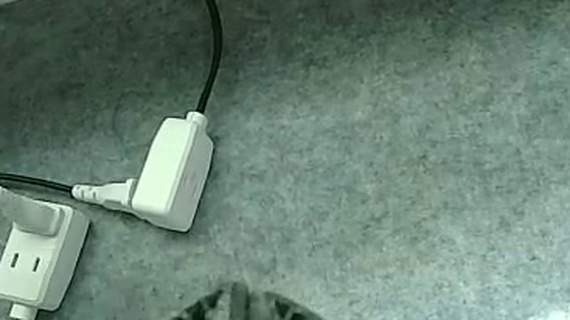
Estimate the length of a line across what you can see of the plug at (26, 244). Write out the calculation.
Real size ≈ 4.8 cm
Edge pixels: (11, 301), (39, 201)
Apparent size = √((39 - 11)² + (301 - 201)²) = 104 px
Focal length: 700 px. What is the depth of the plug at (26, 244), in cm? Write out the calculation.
Depth = focal length × real size / apparent size = 700 × 4.8 / 104 = 32.3 cm
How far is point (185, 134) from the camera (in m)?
0.336
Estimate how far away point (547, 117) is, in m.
0.336
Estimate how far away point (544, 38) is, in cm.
35.2
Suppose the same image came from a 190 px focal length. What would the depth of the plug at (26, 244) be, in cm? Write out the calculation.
Depth = focal length × real size / apparent size = 190 × 4.8 / 104 = 8.8 cm
